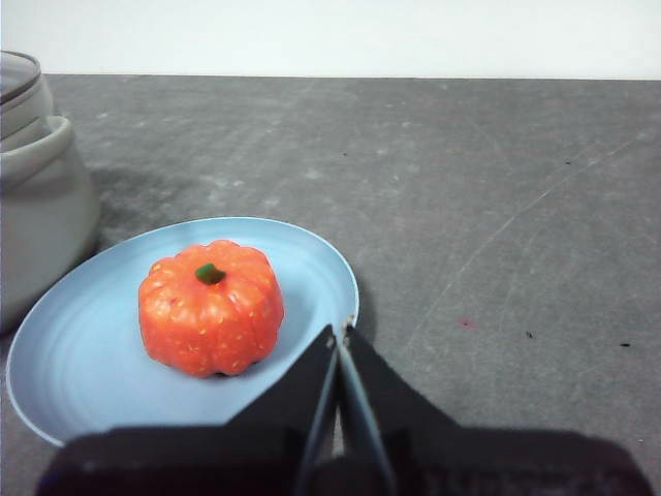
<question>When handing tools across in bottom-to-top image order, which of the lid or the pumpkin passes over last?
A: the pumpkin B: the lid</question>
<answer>B</answer>
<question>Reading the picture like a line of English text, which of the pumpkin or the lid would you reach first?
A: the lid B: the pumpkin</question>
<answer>A</answer>
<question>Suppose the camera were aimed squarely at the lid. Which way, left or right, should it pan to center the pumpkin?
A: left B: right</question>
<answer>B</answer>
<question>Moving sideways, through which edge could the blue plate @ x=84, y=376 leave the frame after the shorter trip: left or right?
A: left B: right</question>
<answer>A</answer>
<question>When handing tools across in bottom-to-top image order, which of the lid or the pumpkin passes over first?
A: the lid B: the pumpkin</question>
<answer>B</answer>
